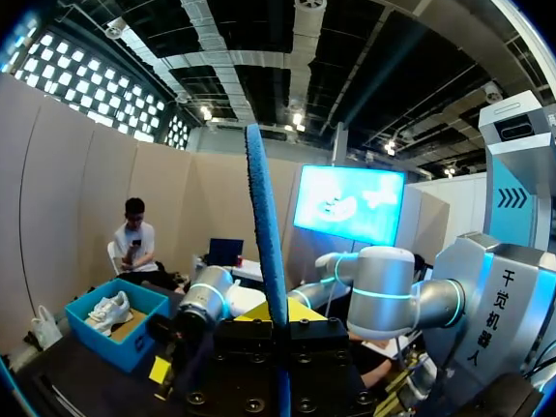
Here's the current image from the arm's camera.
Question: How far is the spot at pixel [177, 258] from the spot at pixel [130, 103] (feet)? No need to be exact. Tell me briefly.
Answer: Roughly 15ft.

Question: How far is the spot at pixel [178, 80] from the spot at pixel [391, 351] (feet)? No need to be exact. Tell me briefly.
Answer: Roughly 22ft.

Question: How far is the spot at pixel [186, 236] from the spot at pixel [361, 151] (feet)? No need to be exact. Tell me briefly.
Answer: Roughly 21ft.

Question: depth check: the spot at pixel [186, 236] vs the spot at pixel [391, 351], which is farther
Answer in a sentence.
Answer: I'd go with the spot at pixel [186, 236].

